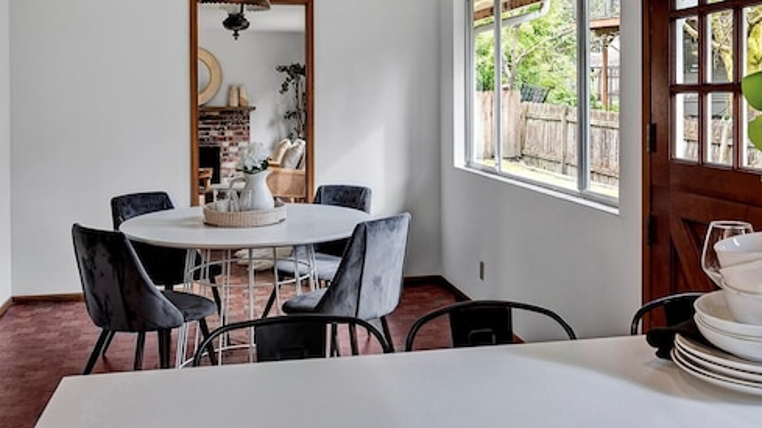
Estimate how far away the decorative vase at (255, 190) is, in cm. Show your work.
Edge pixels: (257, 171), (257, 210)
True size ~ 19.3 cm
Size in the image = 210 - 171 = 39 px
Focal length ~ 760 px
Depth = focal length * true size / size in the image = 760 * 19.3 / 39 = 376.1 cm
